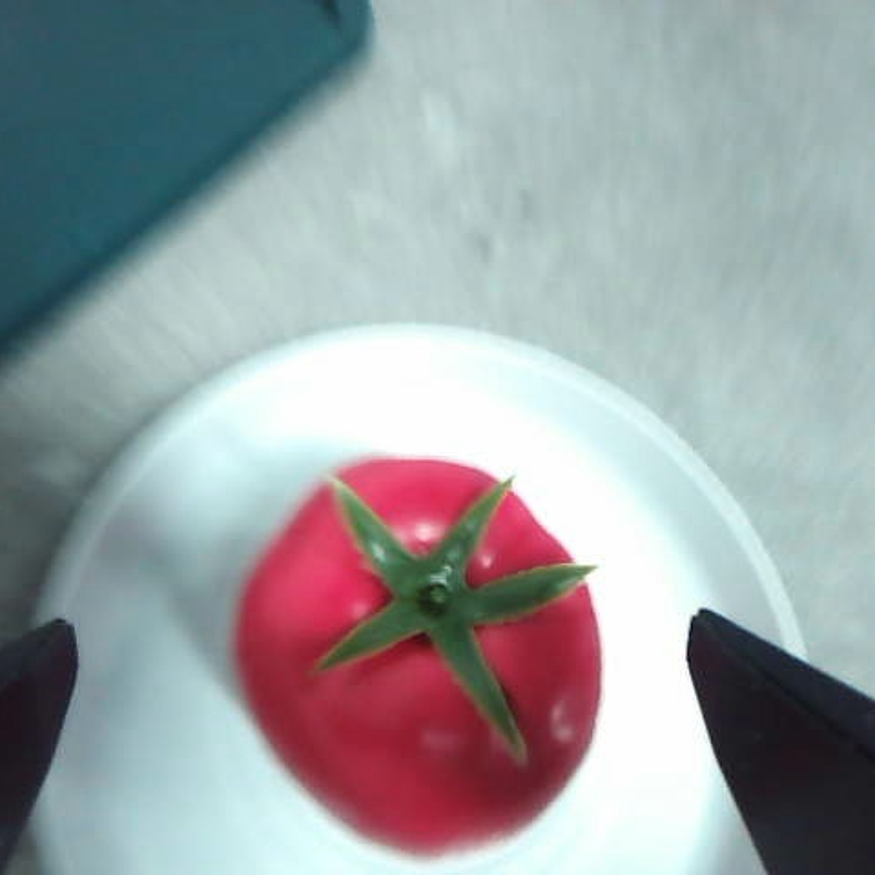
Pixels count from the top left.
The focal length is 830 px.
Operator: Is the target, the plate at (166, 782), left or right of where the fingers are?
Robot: My answer: left.
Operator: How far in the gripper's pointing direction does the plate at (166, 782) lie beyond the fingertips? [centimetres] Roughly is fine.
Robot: About 5 cm, forward only.
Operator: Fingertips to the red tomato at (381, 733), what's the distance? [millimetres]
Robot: Approximately 32 mm.
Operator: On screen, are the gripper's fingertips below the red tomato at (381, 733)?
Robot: No.
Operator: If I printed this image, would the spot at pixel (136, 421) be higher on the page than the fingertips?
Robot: Yes.
